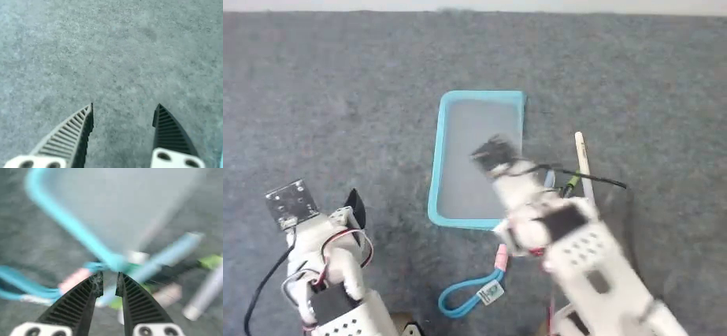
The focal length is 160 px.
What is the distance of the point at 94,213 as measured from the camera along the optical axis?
174 millimetres

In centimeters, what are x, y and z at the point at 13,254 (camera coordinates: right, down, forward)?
(-10.7, 0.5, 17.7)

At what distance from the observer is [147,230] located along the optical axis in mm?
178

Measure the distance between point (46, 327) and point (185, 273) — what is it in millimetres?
161

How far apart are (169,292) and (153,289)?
20 millimetres

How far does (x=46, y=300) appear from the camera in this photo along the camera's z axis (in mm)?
185

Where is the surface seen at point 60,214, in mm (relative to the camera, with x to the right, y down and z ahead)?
(-53, -38, 171)

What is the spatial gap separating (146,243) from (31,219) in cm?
13.0

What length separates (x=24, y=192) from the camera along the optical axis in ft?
0.555

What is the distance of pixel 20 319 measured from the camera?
187 millimetres

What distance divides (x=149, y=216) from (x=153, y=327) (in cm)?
12.7

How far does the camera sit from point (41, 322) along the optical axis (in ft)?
0.257

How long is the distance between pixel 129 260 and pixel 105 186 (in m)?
0.085

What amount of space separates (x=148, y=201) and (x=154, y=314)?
126 mm

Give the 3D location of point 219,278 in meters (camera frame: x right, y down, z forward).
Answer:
(0.129, 0.033, 0.186)

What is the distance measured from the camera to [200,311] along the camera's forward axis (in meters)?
0.191

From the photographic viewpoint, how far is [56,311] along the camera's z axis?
0.089 metres

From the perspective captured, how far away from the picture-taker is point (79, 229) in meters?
0.173
